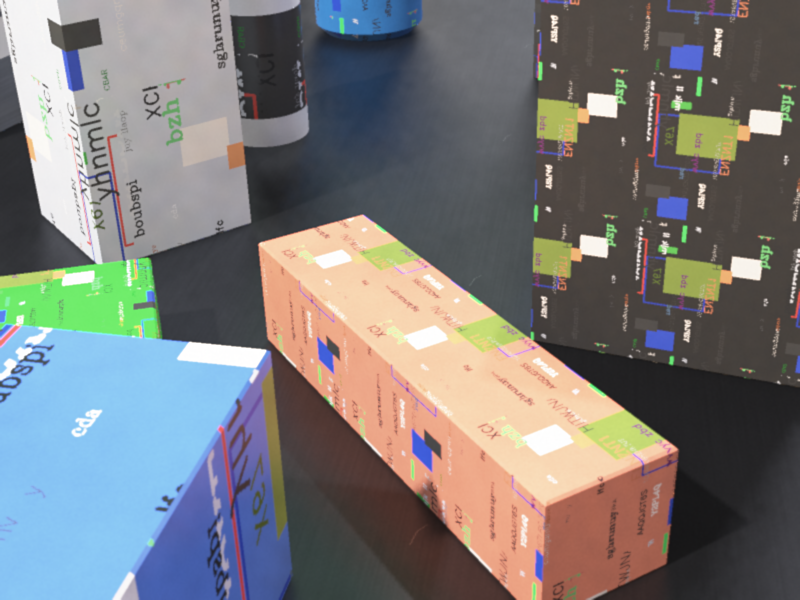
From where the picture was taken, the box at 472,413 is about 32.1 centimeters away.
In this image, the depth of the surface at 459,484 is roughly 32.6 centimeters.
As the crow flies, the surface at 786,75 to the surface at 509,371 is 12.2 centimeters.
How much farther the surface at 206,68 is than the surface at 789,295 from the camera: 9.6 centimeters.
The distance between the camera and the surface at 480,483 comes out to 31.5 centimeters.
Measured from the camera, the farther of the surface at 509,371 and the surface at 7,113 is the surface at 7,113.
